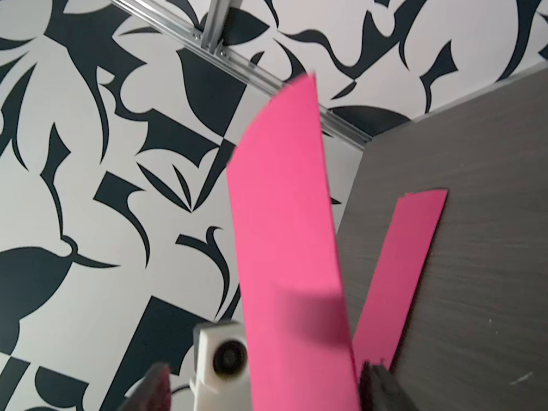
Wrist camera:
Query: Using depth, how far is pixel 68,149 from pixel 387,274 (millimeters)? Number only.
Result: 589
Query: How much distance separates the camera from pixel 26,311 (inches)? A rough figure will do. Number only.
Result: 25
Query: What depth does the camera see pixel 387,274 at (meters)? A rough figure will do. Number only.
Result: 0.56
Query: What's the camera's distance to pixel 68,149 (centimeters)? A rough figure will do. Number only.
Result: 66
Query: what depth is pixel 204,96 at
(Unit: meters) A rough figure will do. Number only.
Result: 0.75
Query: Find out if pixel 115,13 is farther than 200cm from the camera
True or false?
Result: false
